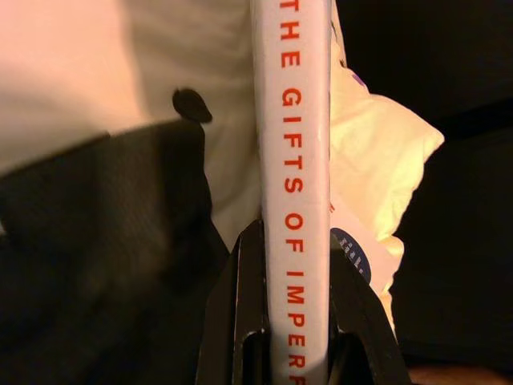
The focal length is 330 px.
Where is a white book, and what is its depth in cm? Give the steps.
Position in the image: (291, 28)
Endpoints: (263, 192), (329, 192)
Apparent size = 329 − 263 = 66 px
Real size ≈ 1.2 cm
Depth = focal length × real size ÷ apparent size = 330 × 1.2 ÷ 66 = 6.0 cm
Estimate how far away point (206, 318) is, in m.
0.068
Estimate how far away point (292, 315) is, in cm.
6.4
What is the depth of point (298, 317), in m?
0.064
